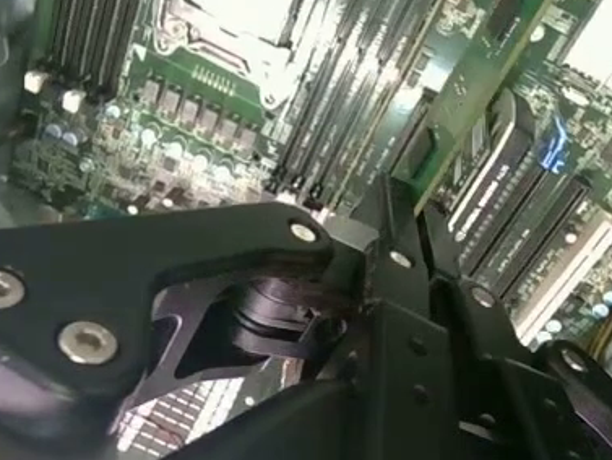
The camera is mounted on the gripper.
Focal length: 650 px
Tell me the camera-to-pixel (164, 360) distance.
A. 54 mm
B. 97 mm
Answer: B
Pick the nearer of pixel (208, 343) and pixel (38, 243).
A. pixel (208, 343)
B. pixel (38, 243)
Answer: B
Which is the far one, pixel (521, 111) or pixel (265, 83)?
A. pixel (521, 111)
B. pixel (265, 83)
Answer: B
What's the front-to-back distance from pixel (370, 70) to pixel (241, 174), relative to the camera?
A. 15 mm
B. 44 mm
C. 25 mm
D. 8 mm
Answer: B
